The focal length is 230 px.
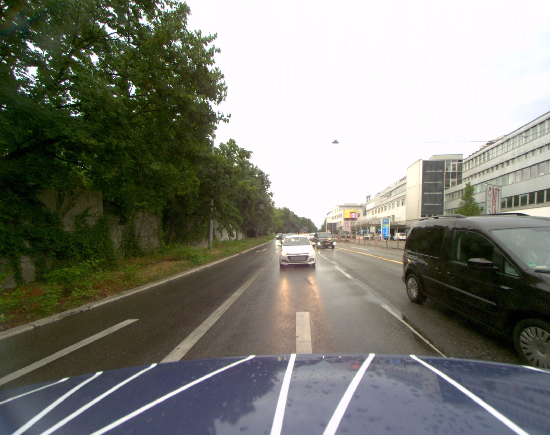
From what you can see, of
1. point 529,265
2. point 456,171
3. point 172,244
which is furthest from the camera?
point 456,171

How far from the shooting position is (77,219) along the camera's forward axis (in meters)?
9.06

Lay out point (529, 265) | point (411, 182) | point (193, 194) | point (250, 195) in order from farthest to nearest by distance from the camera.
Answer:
point (411, 182), point (250, 195), point (193, 194), point (529, 265)

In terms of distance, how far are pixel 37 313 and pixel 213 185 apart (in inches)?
459

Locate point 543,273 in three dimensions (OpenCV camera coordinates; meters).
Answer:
(3.97, 0.81, 3.03)

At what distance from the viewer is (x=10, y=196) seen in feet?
24.5

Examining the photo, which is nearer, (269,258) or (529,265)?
(529,265)

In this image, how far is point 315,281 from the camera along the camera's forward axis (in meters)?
7.83

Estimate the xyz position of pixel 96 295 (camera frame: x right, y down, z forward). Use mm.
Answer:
(-4993, 2236, 6855)

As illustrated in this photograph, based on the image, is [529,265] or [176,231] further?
[176,231]

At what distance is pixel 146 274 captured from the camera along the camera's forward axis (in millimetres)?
9244

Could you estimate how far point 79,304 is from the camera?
614 centimetres

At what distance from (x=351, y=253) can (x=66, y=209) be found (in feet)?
53.0

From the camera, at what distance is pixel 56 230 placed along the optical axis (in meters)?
8.42

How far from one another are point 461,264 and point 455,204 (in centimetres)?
5524

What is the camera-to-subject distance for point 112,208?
12578 mm

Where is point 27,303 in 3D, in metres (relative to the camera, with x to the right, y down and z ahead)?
(-5.98, 2.12, 6.04)

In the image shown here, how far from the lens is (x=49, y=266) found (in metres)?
8.30

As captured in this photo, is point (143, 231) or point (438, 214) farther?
point (438, 214)

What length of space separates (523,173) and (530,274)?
41.3 m

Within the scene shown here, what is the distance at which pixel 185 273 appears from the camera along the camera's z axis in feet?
33.4

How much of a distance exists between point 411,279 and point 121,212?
1191 centimetres

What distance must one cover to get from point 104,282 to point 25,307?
2058 millimetres
